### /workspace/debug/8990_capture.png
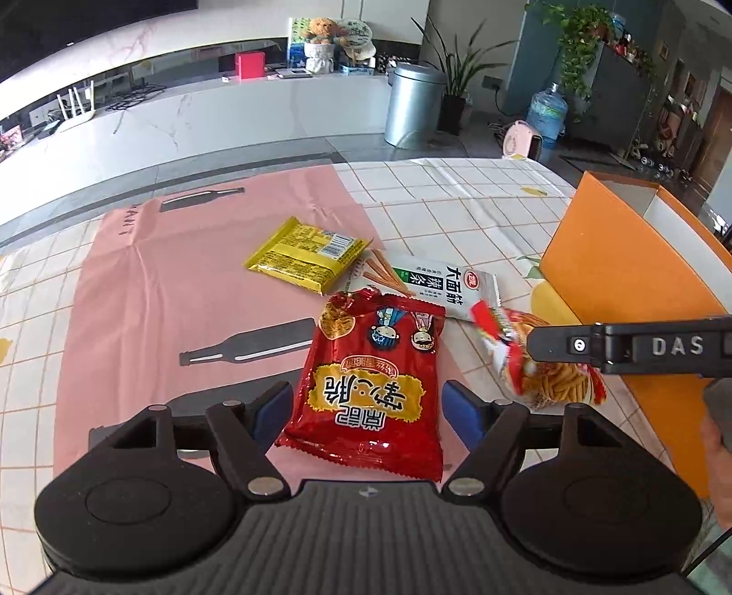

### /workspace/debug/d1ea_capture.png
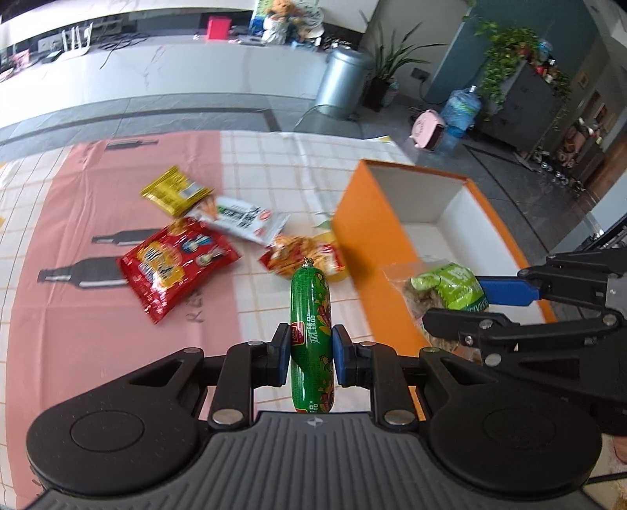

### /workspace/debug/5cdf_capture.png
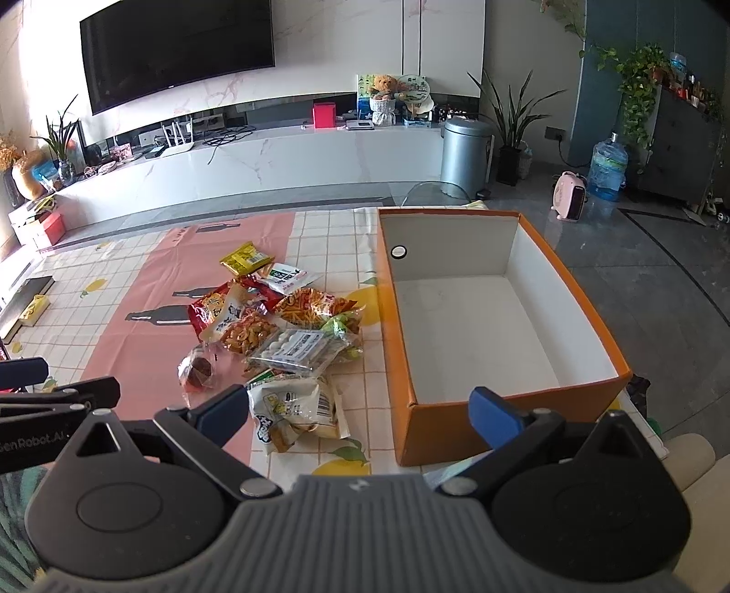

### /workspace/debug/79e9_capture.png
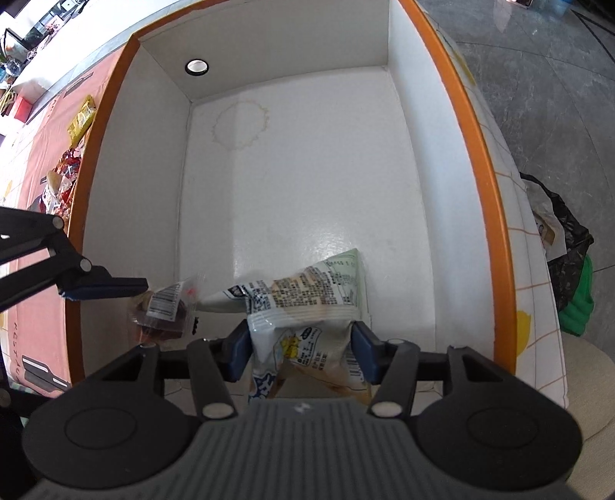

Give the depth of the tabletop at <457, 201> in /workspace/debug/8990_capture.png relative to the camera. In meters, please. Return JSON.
{"answer_m": 0.378}

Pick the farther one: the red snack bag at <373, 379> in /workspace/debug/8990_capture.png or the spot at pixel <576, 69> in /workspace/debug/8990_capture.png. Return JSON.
{"answer": "spot at pixel <576, 69> in /workspace/debug/8990_capture.png"}

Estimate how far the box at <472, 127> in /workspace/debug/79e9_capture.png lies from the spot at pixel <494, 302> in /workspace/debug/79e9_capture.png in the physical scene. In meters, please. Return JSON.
{"answer_m": 0.075}

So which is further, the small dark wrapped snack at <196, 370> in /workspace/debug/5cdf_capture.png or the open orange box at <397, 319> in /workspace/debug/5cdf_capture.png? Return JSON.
{"answer": "small dark wrapped snack"}

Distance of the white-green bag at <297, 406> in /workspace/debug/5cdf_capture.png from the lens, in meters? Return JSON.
{"answer_m": 0.302}

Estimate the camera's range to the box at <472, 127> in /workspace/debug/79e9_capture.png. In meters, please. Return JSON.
{"answer_m": 0.099}

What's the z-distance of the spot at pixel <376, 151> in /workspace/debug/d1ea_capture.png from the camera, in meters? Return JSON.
{"answer_m": 0.594}

